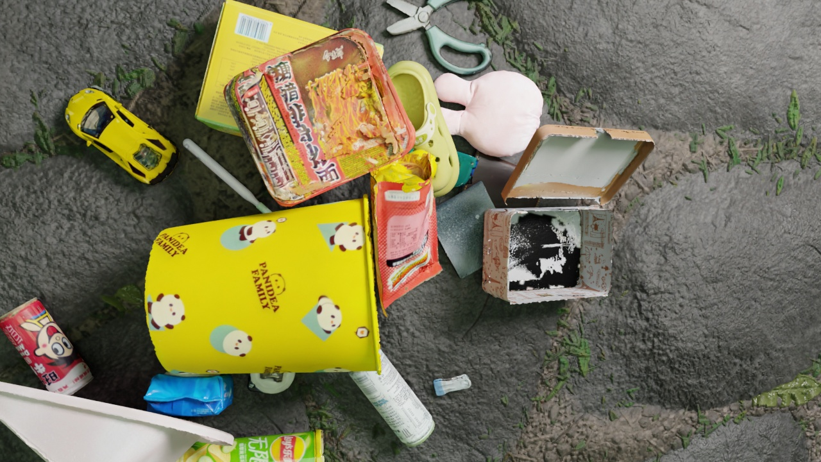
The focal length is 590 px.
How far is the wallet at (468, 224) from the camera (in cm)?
86.3
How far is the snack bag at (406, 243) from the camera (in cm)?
78.4
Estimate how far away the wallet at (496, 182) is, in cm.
87.2
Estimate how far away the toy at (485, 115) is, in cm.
83.5
